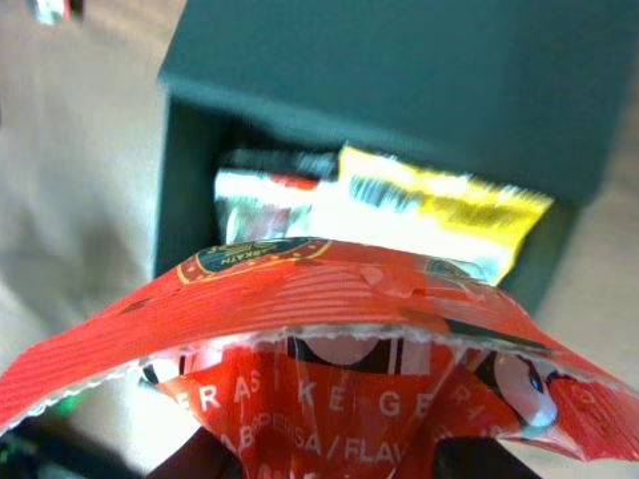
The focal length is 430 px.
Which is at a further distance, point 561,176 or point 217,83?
point 217,83

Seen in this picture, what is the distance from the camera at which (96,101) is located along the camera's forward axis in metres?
0.312

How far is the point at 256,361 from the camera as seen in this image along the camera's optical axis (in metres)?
0.076

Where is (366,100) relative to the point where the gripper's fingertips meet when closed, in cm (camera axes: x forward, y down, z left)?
(9.4, -9.5, -1.8)

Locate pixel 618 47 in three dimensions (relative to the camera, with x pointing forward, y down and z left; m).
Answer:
(0.174, -0.080, -0.125)

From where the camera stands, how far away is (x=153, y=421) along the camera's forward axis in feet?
1.316

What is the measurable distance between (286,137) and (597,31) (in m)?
0.173

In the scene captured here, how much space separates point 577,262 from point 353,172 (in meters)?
0.145

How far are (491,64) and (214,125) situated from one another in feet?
0.505

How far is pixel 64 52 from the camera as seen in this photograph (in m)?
0.307

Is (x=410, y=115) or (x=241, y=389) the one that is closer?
(x=241, y=389)

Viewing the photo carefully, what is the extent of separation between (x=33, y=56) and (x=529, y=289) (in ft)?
1.223

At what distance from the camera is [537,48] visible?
180 mm

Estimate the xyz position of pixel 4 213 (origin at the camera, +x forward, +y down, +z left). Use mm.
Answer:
(371, -22, 266)

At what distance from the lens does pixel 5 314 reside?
1.350 feet

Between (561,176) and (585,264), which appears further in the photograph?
(585,264)

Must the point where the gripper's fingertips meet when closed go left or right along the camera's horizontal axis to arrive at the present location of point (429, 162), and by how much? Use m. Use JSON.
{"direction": "right", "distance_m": 0.045}

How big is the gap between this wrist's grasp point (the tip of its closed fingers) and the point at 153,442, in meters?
0.387

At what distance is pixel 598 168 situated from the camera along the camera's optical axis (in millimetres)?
169

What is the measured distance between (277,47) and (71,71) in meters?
0.196

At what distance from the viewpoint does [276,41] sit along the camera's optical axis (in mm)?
198

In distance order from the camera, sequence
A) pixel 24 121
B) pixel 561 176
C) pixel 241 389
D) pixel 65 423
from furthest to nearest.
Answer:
1. pixel 65 423
2. pixel 24 121
3. pixel 561 176
4. pixel 241 389

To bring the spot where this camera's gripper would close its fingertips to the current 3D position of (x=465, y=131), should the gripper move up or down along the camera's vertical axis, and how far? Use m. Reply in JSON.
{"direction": "up", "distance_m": 0.080}

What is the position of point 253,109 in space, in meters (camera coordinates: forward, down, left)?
(0.198, -0.059, 0.030)

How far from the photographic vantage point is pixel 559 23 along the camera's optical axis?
0.591 ft

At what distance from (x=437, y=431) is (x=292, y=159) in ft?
0.728

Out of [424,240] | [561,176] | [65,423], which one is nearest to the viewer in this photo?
[561,176]
